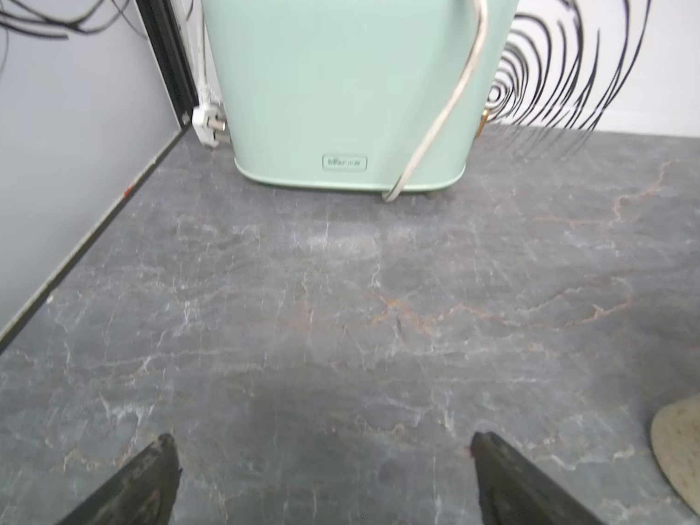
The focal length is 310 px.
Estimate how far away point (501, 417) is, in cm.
18.4
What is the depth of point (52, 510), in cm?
15.9
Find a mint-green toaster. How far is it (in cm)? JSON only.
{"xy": [345, 85], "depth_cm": 22.2}
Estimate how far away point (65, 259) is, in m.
0.299
